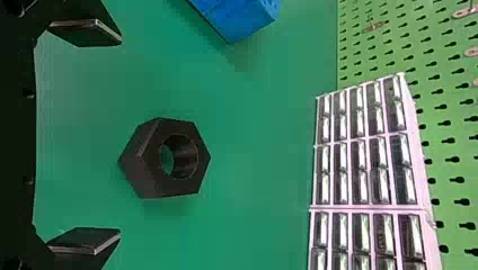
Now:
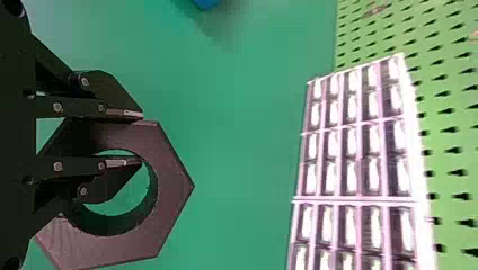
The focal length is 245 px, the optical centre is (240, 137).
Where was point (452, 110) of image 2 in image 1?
[450, 122]
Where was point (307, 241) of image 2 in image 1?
[325, 246]
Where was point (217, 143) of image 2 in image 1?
[246, 163]
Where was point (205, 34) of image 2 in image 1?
[232, 65]
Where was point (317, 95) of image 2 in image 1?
[326, 110]
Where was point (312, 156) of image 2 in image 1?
[325, 168]
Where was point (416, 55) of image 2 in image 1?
[414, 70]
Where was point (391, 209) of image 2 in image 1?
[400, 217]
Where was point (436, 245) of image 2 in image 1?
[440, 246]
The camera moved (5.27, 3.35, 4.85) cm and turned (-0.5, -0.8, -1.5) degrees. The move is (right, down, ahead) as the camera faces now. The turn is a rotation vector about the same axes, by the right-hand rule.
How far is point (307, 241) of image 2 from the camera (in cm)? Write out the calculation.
Same point in image 1: (325, 246)
Lens distortion: small
Without the rotation = (325, 246) rotated by (0.5, 0.8, 1.5) degrees = (326, 246)
Parallax in x = 326 - 307 = 19 px
Pixels from centre = 326 - 240 = 86 px
Depth = (focal length · move right - pixels from centre · move ahead) / parallax = (245 · 5.27 - 86 · 4.85) / 19 = (1291.15 - 417.1) / 19 = 874.05 / 19 = 46.0 cm
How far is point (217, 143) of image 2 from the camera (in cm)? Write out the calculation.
Same point in image 1: (246, 163)
Lens distortion: small
Without the rotation = (246, 163) rotated by (0.5, 0.8, 1.5) degrees = (249, 161)
Parallax in x = 249 - 217 = 32 px
Pixels from centre = 249 - 240 = 9 px
Depth = (focal length · move right - pixels from centre · move ahead) / parallax = (245 · 5.27 - 9 · 4.85) / 32 = (1291.15 - 43.65) / 32 = 1247.5 / 32 = 39.0 cm
